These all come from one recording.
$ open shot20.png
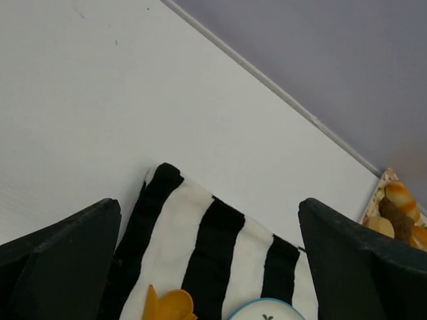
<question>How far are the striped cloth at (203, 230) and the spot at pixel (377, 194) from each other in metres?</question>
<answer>0.493m</answer>
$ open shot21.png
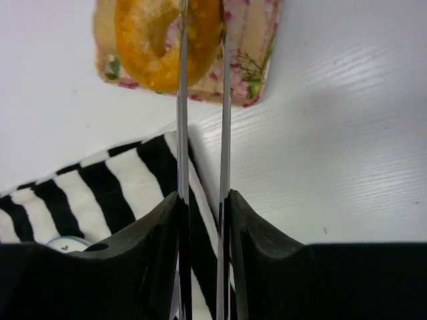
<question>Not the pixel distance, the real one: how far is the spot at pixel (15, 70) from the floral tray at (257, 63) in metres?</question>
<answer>0.377m</answer>
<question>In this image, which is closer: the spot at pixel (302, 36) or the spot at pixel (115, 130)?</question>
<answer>The spot at pixel (302, 36)</answer>
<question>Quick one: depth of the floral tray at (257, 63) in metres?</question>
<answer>0.256m</answer>
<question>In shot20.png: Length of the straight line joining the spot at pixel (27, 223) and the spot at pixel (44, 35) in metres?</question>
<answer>0.220m</answer>
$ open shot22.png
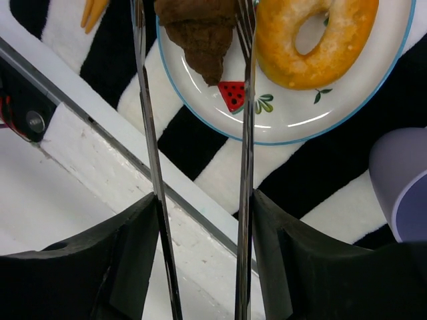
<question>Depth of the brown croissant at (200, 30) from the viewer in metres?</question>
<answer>0.195m</answer>
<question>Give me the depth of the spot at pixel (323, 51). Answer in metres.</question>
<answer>0.184m</answer>
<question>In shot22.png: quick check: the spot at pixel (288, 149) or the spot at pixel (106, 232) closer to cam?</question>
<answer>The spot at pixel (106, 232)</answer>
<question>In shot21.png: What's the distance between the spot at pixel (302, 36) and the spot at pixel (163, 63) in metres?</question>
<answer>0.132m</answer>
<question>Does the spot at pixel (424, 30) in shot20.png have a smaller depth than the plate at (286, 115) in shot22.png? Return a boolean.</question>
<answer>False</answer>
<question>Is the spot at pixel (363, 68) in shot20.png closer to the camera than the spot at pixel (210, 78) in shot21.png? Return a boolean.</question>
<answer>False</answer>
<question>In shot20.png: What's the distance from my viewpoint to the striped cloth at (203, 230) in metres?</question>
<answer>0.399m</answer>
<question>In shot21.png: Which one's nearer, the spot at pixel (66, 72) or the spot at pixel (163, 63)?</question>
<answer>The spot at pixel (163, 63)</answer>
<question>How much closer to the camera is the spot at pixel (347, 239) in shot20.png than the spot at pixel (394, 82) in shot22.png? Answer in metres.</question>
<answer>0.117m</answer>
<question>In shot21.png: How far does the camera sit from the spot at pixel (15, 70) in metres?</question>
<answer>0.398m</answer>
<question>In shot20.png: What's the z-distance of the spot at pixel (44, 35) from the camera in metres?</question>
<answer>0.380m</answer>
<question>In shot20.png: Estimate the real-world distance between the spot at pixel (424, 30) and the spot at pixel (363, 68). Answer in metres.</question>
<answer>0.108m</answer>
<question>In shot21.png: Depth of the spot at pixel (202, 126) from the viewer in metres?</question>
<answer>0.298m</answer>
